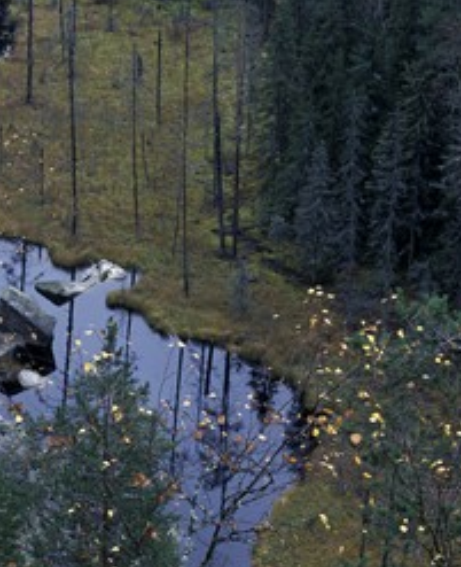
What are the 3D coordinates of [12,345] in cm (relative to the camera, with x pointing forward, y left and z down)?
(5018, 699, 198)

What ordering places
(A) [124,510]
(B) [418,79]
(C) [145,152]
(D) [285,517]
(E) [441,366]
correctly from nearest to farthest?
(A) [124,510] < (E) [441,366] < (D) [285,517] < (B) [418,79] < (C) [145,152]

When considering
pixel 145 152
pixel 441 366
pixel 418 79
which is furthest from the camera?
pixel 145 152

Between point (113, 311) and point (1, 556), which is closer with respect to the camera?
point (1, 556)

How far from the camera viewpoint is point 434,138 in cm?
5360

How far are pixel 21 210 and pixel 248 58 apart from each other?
687 inches

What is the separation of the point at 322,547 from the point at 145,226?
20.0 m

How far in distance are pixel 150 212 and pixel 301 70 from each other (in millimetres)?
7991

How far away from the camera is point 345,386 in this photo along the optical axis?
23.4m

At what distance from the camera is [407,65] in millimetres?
53912

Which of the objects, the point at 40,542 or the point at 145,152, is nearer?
the point at 40,542

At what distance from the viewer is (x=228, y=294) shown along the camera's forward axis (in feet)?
178

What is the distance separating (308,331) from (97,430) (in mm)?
30500

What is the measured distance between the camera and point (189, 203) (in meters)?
61.3

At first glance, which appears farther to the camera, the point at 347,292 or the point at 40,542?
the point at 347,292

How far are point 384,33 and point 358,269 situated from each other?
28.2ft

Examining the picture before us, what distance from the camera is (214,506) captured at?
4195 cm

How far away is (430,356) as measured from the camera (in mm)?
24587

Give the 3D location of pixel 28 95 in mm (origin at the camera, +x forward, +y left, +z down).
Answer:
(68551, 8933, -8313)

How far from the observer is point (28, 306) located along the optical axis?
51141mm

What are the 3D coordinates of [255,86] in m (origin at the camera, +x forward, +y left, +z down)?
(67.52, -1.10, -8.56)

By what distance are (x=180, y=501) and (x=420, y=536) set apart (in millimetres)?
16657

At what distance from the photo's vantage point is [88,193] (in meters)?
61.2
